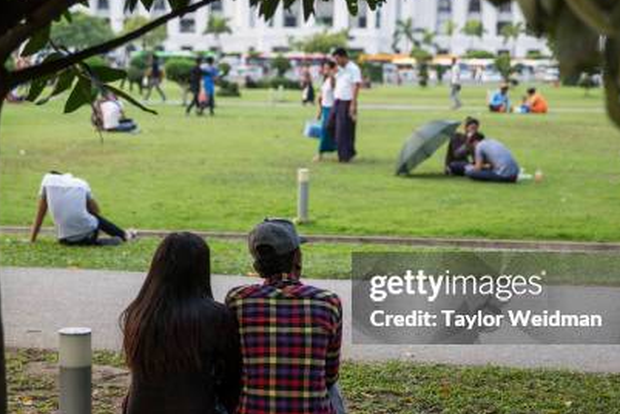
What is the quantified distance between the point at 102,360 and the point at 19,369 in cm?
50

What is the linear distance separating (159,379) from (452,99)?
42.5 m

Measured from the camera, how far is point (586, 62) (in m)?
2.12

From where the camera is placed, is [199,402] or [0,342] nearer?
[0,342]

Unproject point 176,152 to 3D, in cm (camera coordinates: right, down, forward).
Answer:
(-243, -100, 2179)

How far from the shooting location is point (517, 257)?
11.1 m

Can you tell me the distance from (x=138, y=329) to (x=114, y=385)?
6.42 ft

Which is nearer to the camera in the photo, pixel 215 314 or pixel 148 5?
pixel 148 5

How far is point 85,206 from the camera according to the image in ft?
37.8

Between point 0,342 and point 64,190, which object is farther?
point 64,190

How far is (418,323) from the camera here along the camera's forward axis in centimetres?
814

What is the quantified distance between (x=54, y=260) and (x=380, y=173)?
8453 millimetres

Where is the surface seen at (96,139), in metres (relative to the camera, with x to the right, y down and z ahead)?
(-4.29, -1.35, 23.96)

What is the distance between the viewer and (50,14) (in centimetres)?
319

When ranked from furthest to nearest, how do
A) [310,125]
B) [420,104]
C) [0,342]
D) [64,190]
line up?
[420,104] > [310,125] > [64,190] > [0,342]

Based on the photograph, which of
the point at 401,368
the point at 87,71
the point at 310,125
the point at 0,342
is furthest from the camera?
the point at 310,125

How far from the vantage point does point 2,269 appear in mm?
10146

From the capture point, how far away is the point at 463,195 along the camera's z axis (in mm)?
15840

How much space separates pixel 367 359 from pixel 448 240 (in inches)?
187

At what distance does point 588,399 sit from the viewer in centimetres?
639

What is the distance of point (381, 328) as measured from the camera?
824cm

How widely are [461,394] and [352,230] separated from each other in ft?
20.8

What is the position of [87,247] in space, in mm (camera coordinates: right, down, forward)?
(-2134, 392, 11444)
